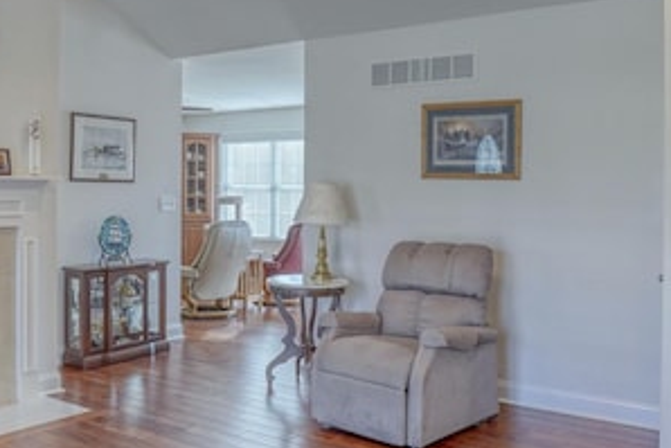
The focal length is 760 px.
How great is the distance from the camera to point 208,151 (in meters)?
8.49

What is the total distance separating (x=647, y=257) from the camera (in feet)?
14.8

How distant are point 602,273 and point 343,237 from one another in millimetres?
1819

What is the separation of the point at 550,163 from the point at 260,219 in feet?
19.5

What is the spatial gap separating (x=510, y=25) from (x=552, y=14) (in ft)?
0.88

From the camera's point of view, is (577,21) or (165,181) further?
(165,181)

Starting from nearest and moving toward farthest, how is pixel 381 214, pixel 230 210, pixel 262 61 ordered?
pixel 381 214, pixel 262 61, pixel 230 210

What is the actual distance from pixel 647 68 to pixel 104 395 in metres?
3.79

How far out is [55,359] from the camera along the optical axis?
4.74m

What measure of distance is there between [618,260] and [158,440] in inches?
110

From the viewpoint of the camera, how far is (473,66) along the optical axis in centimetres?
502

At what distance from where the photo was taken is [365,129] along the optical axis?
5.47 m

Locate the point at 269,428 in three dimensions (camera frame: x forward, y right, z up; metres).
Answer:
(4.21, -0.38, -1.13)

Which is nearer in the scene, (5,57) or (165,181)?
(5,57)

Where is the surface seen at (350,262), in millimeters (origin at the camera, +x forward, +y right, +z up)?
(5617, 93, -276)

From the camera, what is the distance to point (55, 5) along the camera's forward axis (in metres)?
4.59

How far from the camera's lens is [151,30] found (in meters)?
5.96

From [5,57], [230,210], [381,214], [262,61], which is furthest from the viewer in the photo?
[230,210]

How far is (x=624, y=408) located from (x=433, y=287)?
1282 millimetres

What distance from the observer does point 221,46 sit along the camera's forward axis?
5.97 m

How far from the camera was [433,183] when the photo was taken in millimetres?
5205

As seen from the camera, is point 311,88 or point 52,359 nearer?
point 52,359

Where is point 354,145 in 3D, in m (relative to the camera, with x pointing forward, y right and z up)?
(5.53, 0.13, 0.58)
